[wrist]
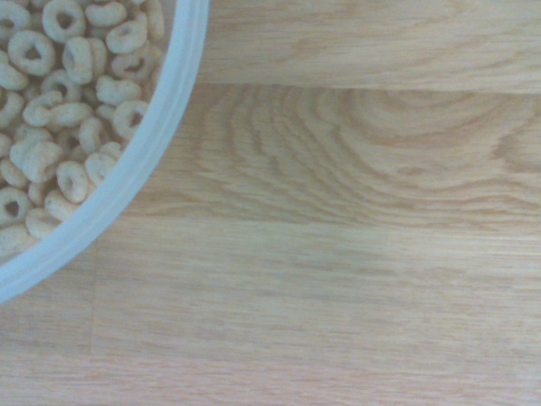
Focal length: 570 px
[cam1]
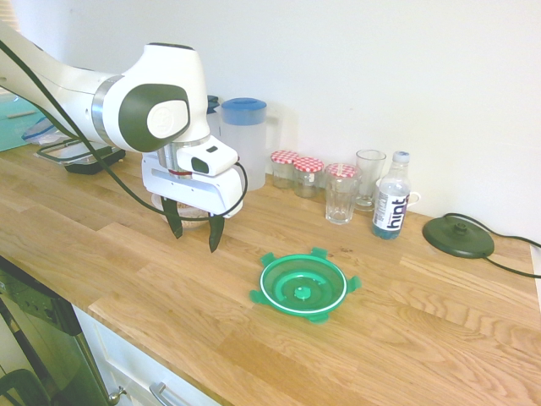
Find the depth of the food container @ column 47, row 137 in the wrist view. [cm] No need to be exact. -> 19 centimetres.
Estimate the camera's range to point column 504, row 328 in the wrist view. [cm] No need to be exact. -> 20 centimetres.
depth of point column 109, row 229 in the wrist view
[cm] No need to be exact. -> 21 centimetres.
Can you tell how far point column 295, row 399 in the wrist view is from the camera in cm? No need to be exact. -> 20 centimetres.
